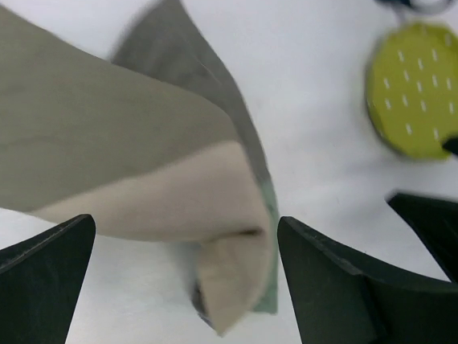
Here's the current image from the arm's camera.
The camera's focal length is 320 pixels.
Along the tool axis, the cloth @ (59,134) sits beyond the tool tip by 16.2 cm.
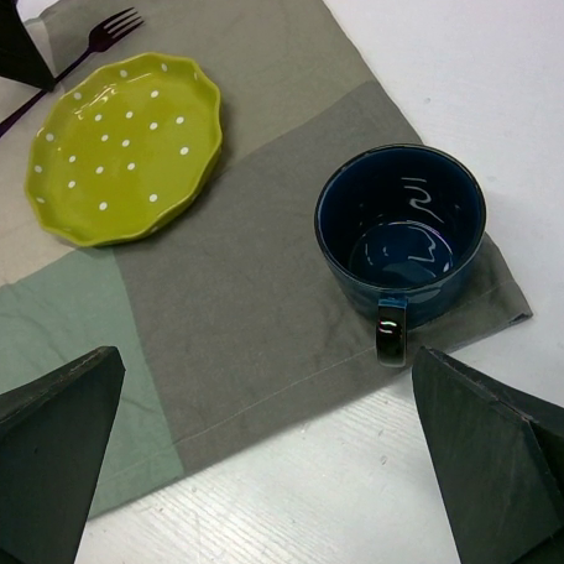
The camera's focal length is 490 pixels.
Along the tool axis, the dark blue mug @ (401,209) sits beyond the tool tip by 17.2 cm.
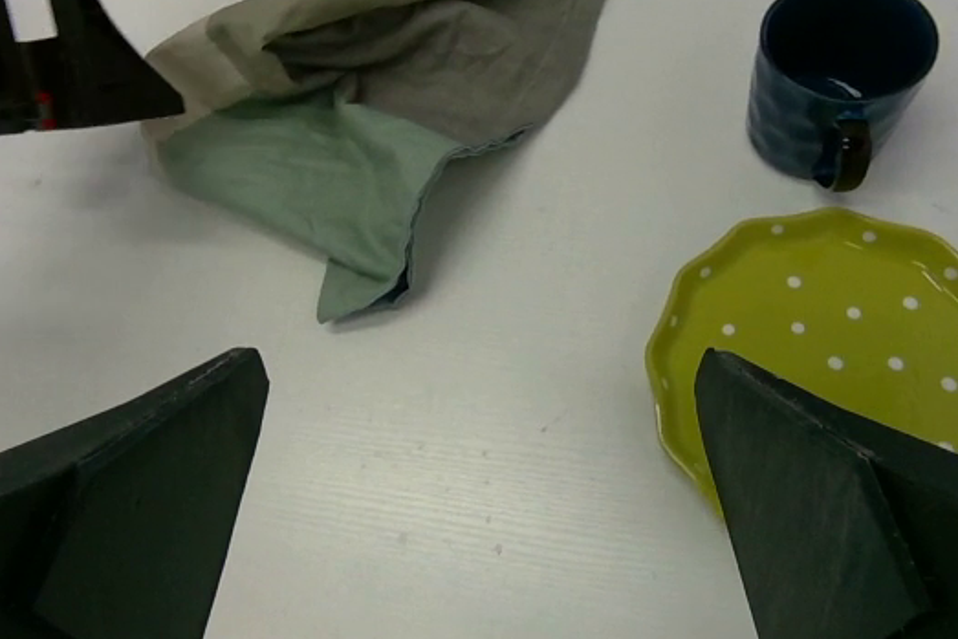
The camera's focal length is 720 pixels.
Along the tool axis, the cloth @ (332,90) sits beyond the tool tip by 34.0 cm.
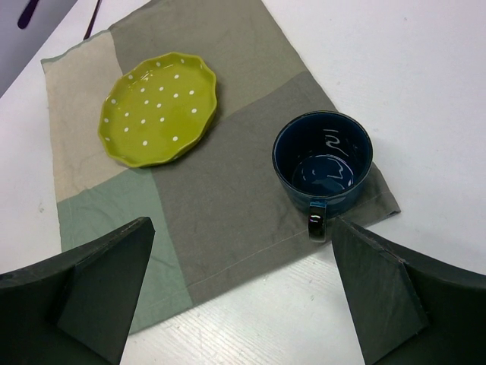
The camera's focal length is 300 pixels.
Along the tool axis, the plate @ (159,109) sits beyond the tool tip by 29.5 cm.
